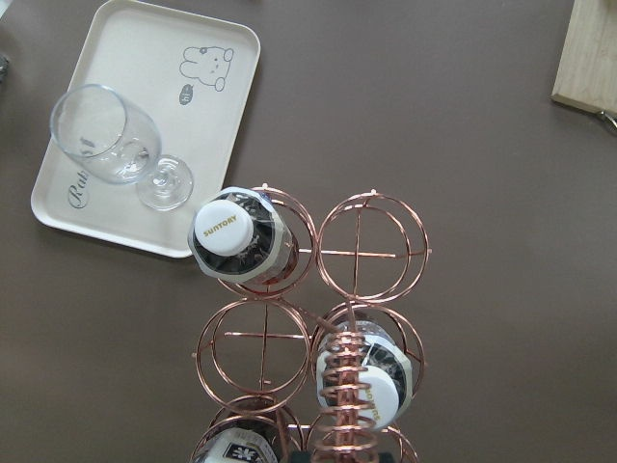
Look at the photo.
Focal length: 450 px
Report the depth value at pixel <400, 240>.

Around 54.7cm.

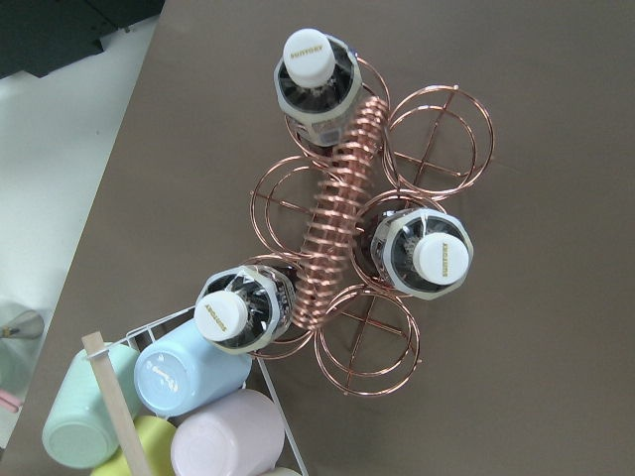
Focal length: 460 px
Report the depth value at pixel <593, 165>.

Around 44.3cm.

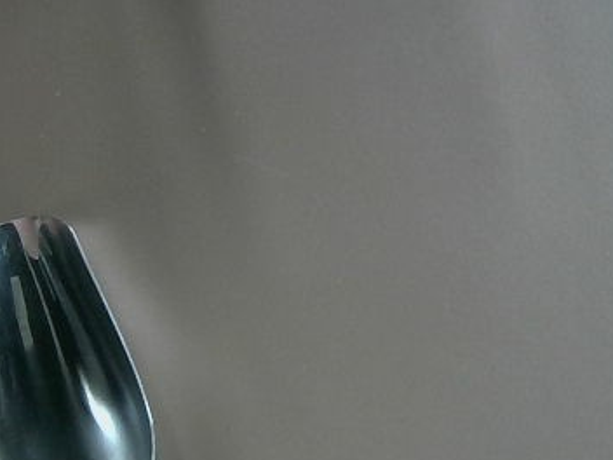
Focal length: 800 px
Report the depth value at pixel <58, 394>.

Around 32.8cm.

